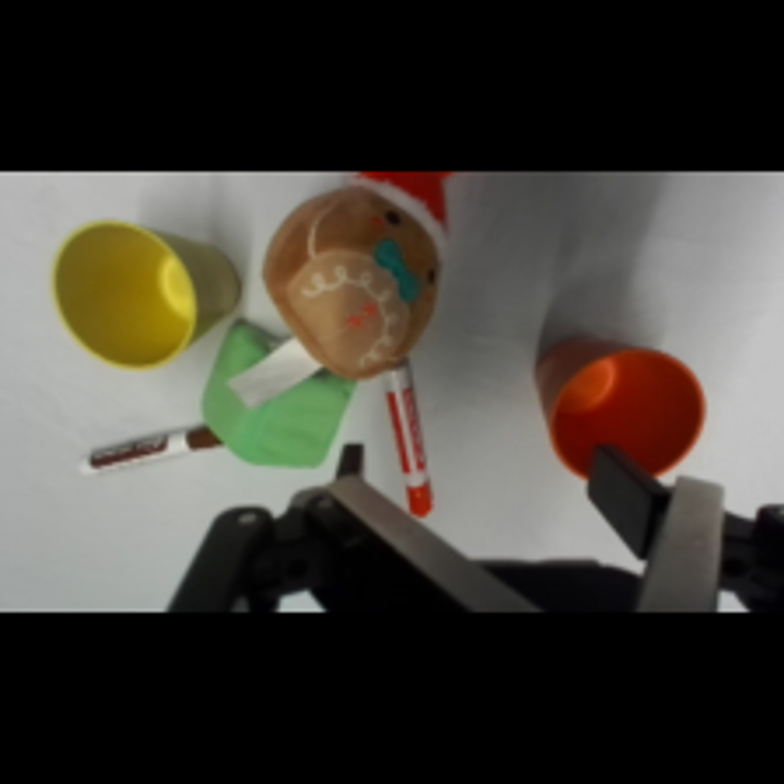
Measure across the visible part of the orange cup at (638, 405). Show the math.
Real span: about 9.4 cm
Endpoints: (549, 410), (706, 403)
Span in the image = sqrt((706 - 549)^2 + (410 - 403)^2) = 157 px
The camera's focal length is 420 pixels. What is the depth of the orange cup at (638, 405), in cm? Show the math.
Distance = focal length * real span / span in the image = 420 * 9.4 / 157 = 25.1 cm
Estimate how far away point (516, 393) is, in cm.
30.1
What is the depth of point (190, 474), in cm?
34.3
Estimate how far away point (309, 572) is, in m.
0.100
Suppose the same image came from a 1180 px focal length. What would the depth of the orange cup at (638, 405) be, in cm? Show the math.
Distance = focal length * real span / span in the image = 1180 * 9.4 / 157 = 70.6 cm
